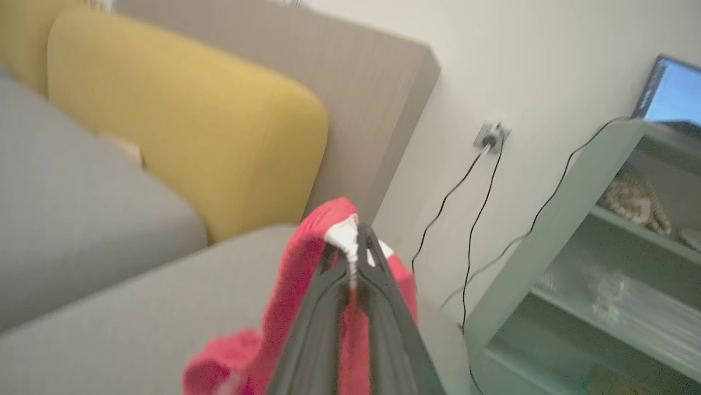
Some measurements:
**Question:** Estimate depth: the spot at (x=496, y=364). Give it in mm. No need to be exact.
**Answer:** 927 mm

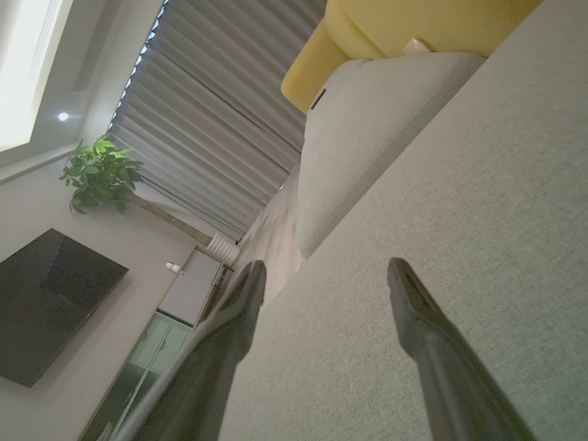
**Question:** Estimate depth: the leafy plant near (x=98, y=174). Give it in mm. No need to be exact.
**Answer:** 3242 mm

